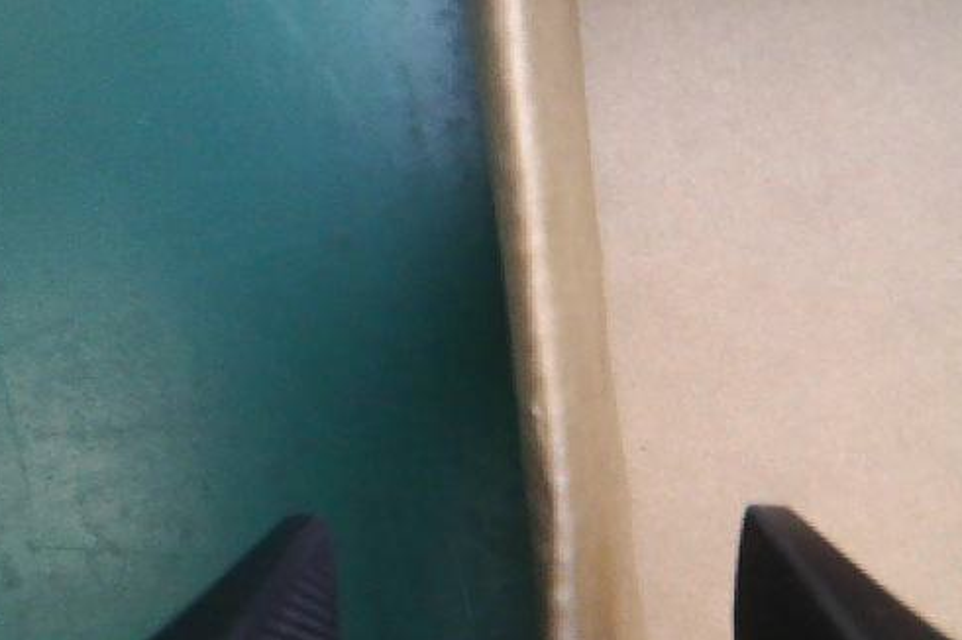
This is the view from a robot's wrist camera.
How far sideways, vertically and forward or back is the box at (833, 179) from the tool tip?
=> Right by 6.4 centimeters / up by 2.8 centimeters / forward by 10.4 centimeters
